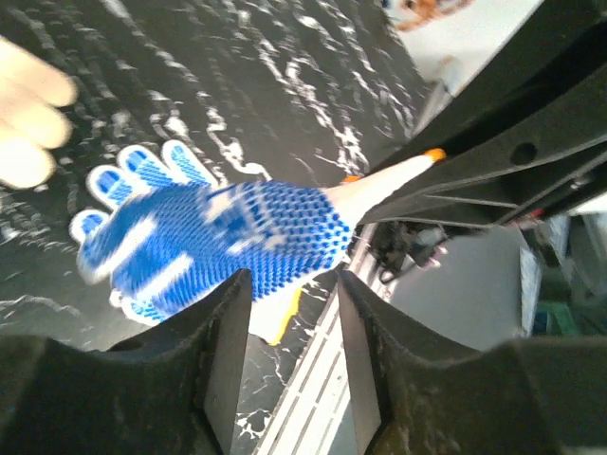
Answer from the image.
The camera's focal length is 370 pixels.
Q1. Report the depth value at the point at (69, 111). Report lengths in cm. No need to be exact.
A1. approximately 28 cm

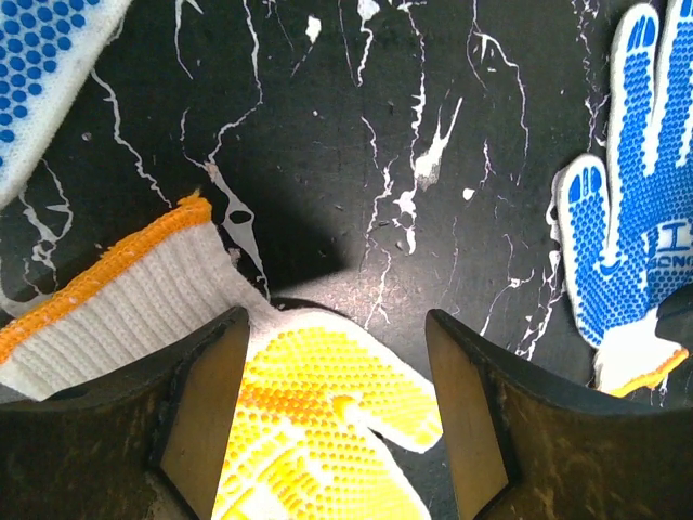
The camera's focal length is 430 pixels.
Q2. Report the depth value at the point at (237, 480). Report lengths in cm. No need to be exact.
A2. approximately 15 cm

